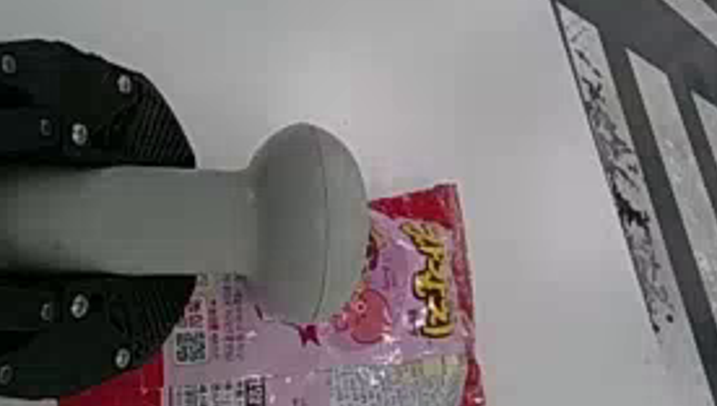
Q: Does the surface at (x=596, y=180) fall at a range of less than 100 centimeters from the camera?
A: yes
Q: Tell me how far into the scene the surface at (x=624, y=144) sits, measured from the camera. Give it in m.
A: Depth: 2.714 meters.
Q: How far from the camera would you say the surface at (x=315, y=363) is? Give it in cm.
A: Maybe 26.2 centimeters.
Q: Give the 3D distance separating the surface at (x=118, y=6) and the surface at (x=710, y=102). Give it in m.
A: roughly 4.598 meters
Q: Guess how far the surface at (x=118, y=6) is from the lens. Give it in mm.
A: 315 millimeters or so.
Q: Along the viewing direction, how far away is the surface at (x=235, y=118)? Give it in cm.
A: Close to 33.8 centimeters.
